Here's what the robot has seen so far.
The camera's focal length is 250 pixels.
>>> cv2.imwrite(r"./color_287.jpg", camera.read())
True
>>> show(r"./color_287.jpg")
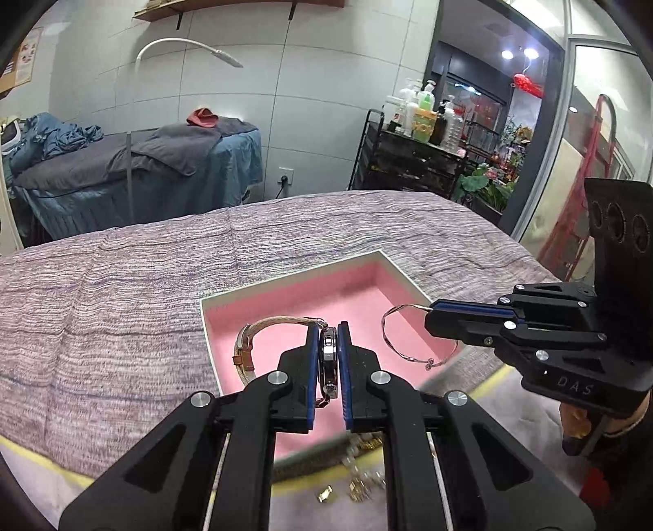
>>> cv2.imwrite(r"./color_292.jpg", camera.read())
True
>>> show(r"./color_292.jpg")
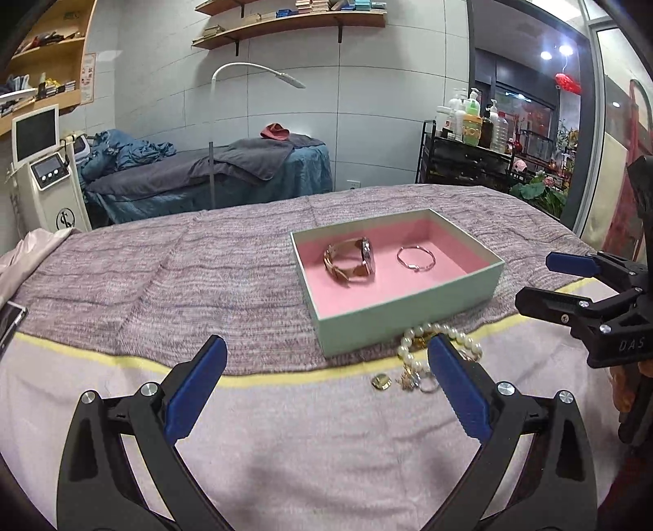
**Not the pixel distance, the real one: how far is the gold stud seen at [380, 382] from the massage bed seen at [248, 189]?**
Around 84.1 centimeters.

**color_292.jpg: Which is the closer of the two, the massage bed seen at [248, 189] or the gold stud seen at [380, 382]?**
The gold stud.

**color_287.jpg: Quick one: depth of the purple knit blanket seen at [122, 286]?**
Around 24.0 centimeters.

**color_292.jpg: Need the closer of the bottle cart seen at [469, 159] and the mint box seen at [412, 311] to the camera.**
The mint box.

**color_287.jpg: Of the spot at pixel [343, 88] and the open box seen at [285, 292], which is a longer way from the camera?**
The spot at pixel [343, 88].

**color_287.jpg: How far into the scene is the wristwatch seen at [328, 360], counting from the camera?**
Around 10.6 centimeters.

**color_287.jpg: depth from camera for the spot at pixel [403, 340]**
Around 24.4 centimeters.

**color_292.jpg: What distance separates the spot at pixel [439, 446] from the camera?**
Around 12.4 centimeters.

